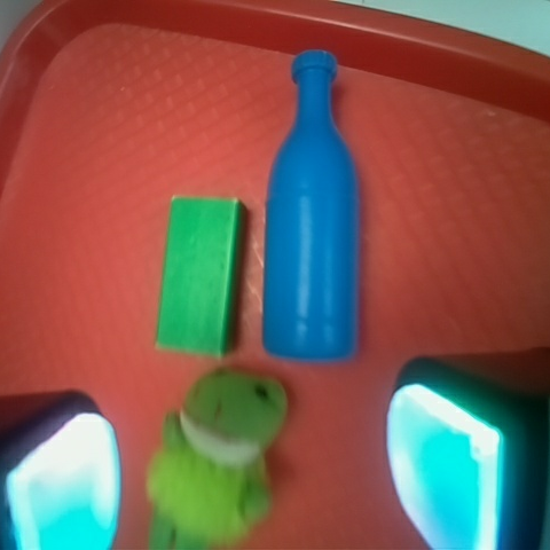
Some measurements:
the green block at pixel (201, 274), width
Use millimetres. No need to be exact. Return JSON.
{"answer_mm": 28}
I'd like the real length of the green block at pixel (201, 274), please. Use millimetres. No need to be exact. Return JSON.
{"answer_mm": 57}
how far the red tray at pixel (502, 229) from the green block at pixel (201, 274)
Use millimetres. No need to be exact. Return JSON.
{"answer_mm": 110}
